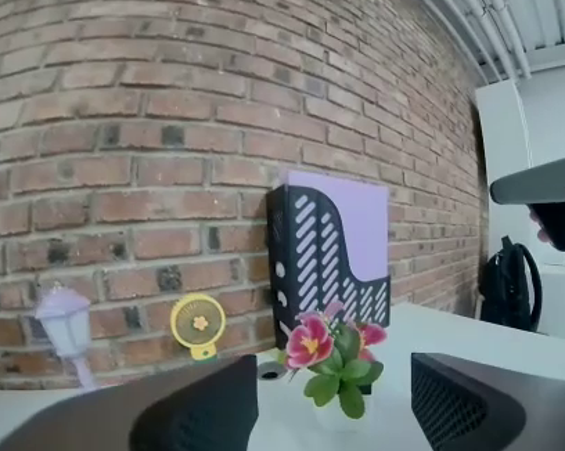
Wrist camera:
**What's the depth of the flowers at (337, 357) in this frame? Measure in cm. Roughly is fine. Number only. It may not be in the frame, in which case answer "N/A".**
17

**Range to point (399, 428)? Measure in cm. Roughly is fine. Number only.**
15

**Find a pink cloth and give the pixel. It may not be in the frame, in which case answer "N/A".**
N/A

